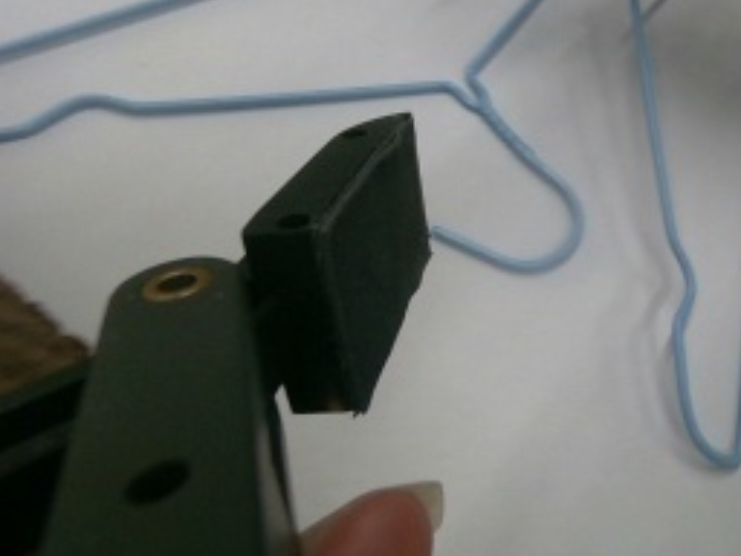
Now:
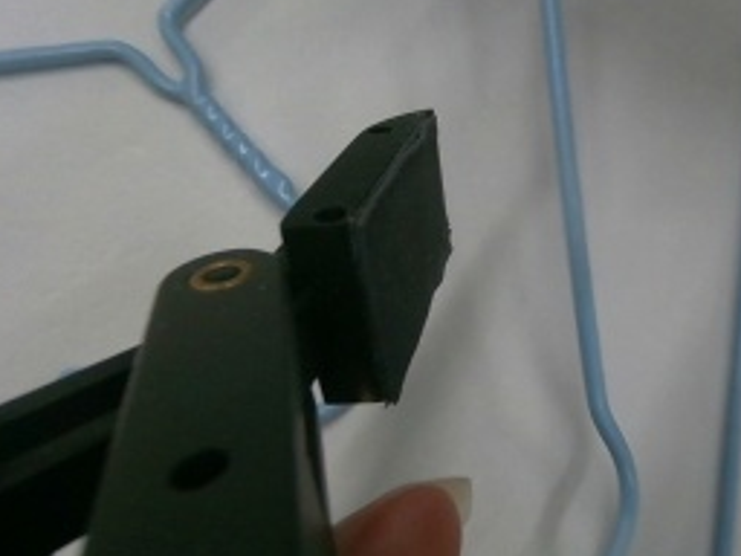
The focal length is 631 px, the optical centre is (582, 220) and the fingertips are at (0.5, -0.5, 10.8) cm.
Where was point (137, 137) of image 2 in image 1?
[456, 129]
